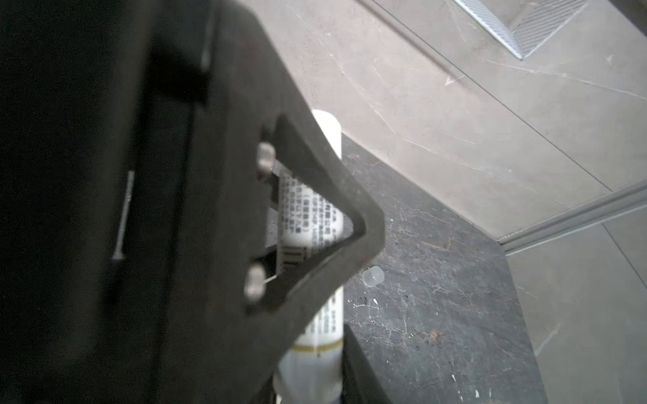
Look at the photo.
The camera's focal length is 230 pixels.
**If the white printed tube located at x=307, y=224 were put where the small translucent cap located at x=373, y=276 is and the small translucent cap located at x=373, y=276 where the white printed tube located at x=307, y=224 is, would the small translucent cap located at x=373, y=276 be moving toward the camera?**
Yes.

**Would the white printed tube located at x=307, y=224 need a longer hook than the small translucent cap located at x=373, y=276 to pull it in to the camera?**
No.

